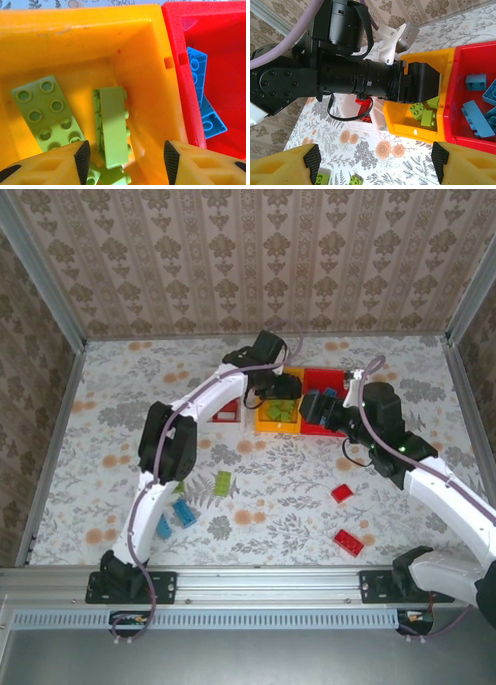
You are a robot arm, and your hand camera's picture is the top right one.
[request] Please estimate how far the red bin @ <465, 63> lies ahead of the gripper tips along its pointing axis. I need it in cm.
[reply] Looks like 21 cm.
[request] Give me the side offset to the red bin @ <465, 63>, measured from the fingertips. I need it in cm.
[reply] Looks like 17 cm right.
